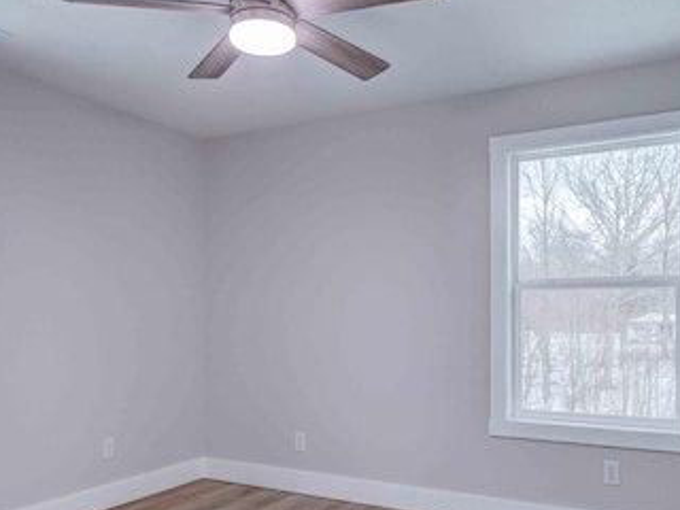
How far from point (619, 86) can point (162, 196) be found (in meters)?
2.96

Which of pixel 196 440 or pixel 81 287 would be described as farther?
pixel 196 440

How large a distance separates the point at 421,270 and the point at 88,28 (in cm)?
218

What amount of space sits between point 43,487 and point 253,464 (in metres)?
1.39

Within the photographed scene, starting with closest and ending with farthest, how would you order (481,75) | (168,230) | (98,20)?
(98,20)
(481,75)
(168,230)

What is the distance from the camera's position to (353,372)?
4.11m

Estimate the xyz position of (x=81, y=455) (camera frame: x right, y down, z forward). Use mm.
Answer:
(-1560, 1225, 3783)

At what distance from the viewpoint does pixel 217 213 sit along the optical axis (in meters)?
4.78

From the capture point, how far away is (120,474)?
3998mm

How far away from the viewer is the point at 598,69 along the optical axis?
11.3ft

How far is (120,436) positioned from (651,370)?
322 cm

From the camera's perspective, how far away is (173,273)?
454cm

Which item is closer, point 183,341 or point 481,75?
point 481,75

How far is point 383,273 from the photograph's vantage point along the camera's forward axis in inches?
160

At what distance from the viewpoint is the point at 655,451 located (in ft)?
10.3

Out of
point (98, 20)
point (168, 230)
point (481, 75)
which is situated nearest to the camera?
point (98, 20)

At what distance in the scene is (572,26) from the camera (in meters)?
2.97

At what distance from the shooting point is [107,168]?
4.13 meters

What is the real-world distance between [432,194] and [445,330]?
838 millimetres

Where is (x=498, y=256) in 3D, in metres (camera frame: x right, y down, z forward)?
(0.92, 0.02, 3.66)

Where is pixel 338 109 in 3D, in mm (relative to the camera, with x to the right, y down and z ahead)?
(0, -909, 4183)

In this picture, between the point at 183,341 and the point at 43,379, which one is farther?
the point at 183,341

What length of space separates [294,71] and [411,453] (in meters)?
2.34
